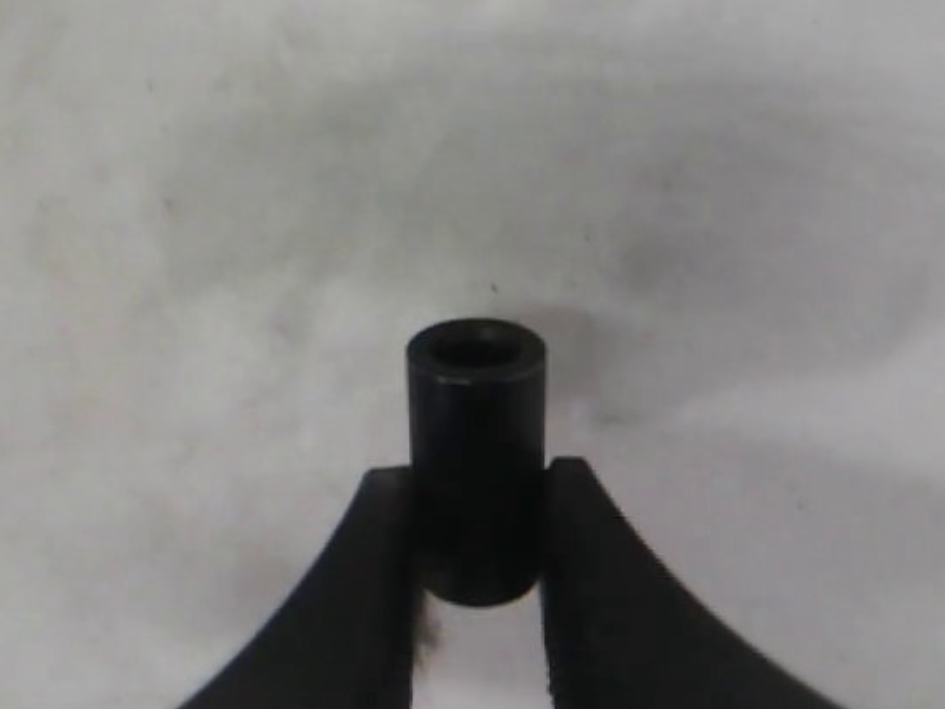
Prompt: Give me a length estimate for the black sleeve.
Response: 3.7 centimetres

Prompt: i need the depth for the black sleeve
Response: 10.3 centimetres

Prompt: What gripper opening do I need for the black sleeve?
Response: 1.7 centimetres

